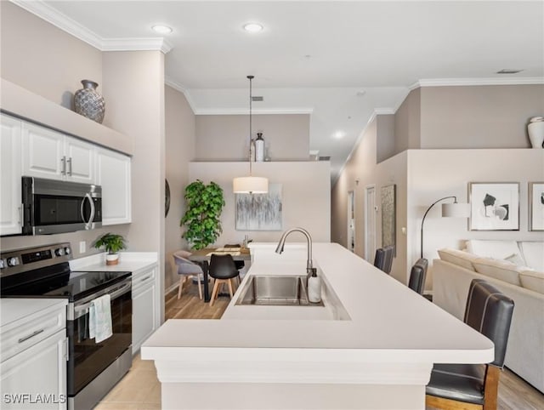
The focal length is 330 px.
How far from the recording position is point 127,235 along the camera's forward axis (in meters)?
3.53

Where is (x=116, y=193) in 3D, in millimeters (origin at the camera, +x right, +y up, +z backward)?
(-1526, 112, -3188)

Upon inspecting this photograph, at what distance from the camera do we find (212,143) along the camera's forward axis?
6.72 metres

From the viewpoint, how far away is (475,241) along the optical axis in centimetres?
485

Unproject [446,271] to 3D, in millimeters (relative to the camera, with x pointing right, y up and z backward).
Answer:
(2042, -780, -3811)

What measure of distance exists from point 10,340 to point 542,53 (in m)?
5.97

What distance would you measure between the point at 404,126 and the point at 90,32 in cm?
514

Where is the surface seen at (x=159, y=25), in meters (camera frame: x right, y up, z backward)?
(-1.12, 1.79, -3.25)

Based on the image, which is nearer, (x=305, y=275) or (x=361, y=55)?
(x=305, y=275)

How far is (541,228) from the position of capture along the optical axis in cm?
496

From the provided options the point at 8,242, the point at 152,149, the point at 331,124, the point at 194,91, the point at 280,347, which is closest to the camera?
the point at 280,347

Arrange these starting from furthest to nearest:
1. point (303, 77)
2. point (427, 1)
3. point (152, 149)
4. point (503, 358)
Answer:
point (303, 77) → point (152, 149) → point (427, 1) → point (503, 358)

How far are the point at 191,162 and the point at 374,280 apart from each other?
5.12 m

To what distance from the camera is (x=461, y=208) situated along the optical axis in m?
4.57

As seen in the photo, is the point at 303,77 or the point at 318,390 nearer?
the point at 318,390

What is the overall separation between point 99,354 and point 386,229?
203 inches

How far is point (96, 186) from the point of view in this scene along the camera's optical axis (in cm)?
278

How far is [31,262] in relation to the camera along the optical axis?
7.77 feet

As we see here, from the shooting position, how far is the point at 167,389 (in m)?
1.04

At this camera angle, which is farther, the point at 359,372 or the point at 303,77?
the point at 303,77

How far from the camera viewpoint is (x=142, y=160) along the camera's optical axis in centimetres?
349

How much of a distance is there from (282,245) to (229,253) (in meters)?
3.00

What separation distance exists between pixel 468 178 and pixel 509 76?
1.65 m
